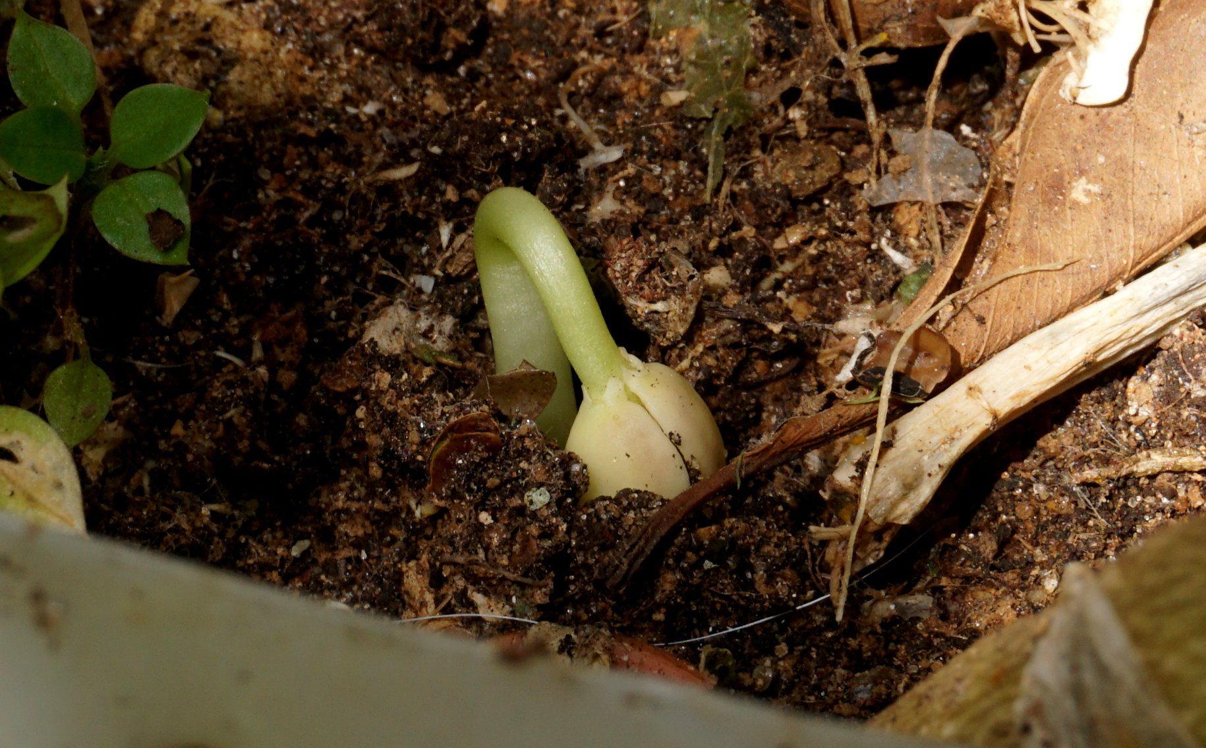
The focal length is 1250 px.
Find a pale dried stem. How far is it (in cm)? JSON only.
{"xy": [886, 402], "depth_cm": 7.9}
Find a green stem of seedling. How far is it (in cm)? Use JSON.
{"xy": [542, 301], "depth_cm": 8.6}
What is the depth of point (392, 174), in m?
0.095
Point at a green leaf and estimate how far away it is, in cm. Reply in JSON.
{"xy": [49, 66], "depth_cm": 7.8}
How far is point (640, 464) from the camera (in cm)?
8.1
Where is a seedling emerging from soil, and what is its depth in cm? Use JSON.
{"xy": [575, 335], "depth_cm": 8.1}
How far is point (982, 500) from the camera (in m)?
0.084
